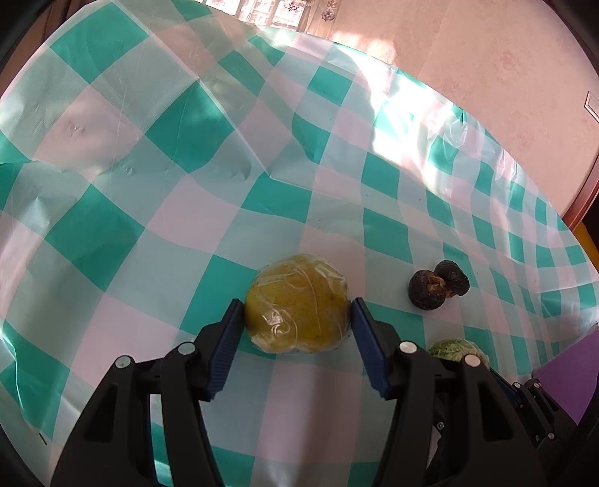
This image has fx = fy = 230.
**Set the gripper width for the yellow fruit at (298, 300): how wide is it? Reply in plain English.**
The yellow fruit at (298, 300): about 0.052 m.

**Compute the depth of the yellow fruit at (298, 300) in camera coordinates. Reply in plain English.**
0.104 m or so.

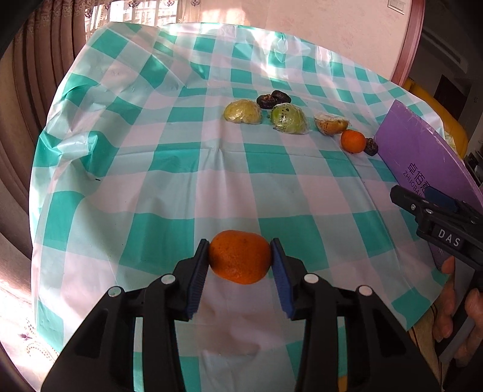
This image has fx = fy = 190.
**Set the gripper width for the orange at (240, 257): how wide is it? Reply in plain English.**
The orange at (240, 257): about 0.037 m.

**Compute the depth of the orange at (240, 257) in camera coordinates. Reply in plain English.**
0.099 m or so.

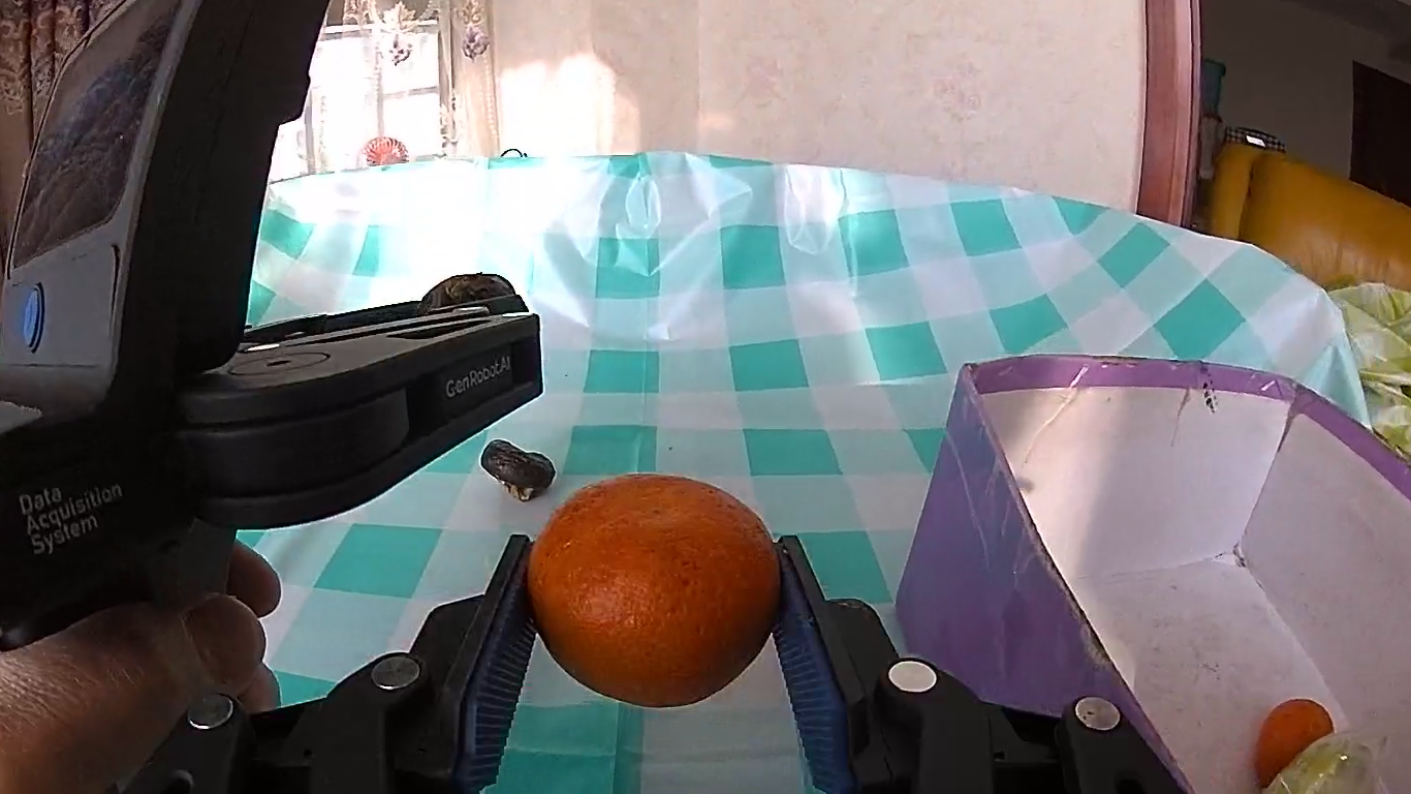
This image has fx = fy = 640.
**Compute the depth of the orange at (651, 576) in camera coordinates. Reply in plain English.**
0.094 m or so.

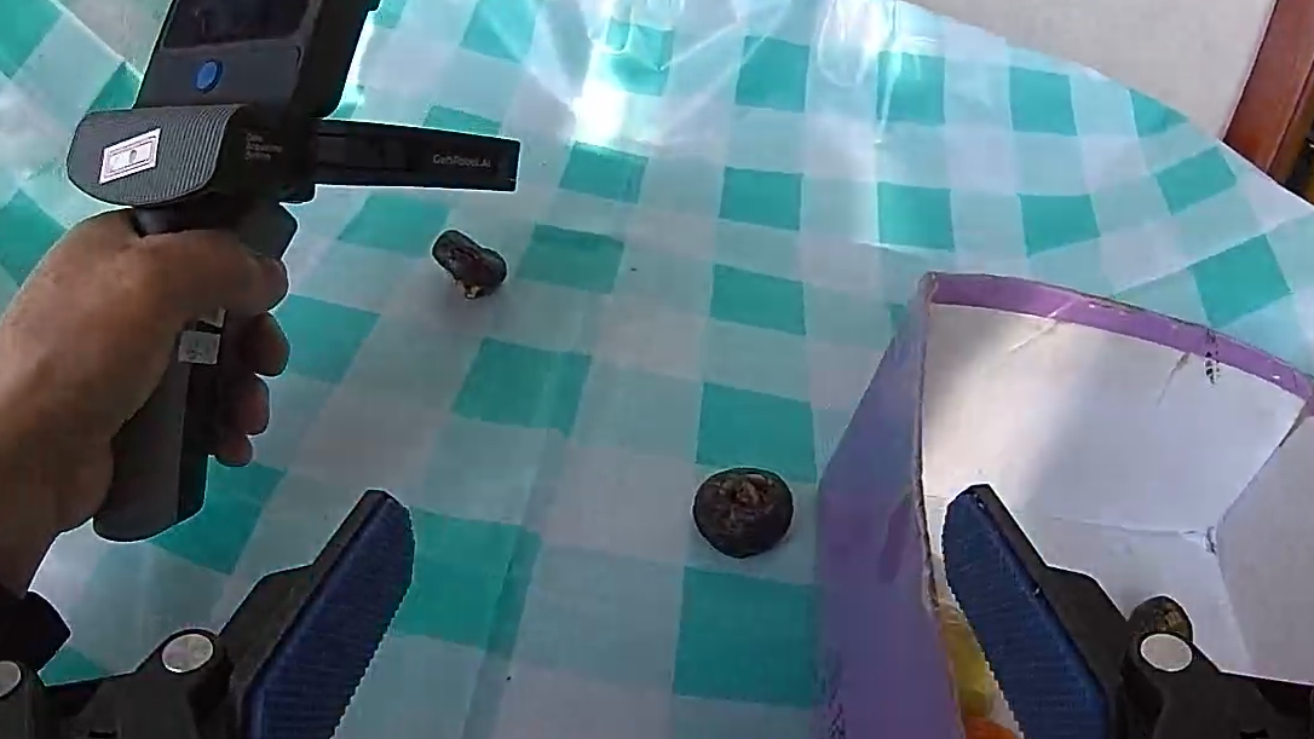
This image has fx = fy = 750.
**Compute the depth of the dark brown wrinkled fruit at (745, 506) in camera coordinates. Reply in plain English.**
0.286 m or so.

